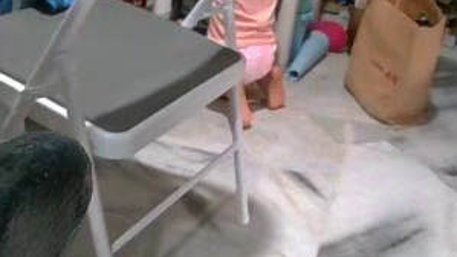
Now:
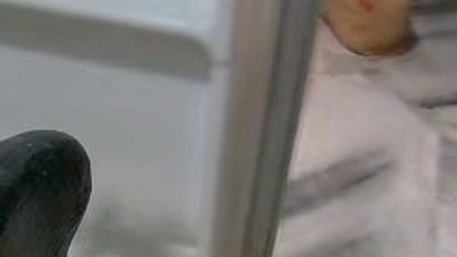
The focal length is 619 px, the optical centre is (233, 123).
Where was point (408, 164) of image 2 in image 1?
[441, 229]
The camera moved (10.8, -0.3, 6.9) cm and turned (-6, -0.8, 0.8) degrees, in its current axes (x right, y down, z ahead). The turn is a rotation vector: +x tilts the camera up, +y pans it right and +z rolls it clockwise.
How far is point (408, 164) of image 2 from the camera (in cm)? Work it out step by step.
Match in image 1: (441, 229)
Lens distortion: small
With the camera's turn undone = (441, 229) rotated by (6, 0.8, -0.8) degrees = (449, 161)
Shift in x = 449 − 408 = 41 px
Pixels from centre = 449 − 233 = 216 px
Depth = (focal length × move right − pixels from centre × move ahead) / shift = (619 × 10.8 − 216 × 6.9) / 41 = (6685.2 − 1490.4) / 41 = 5194.8 / 41 = 126.7 cm
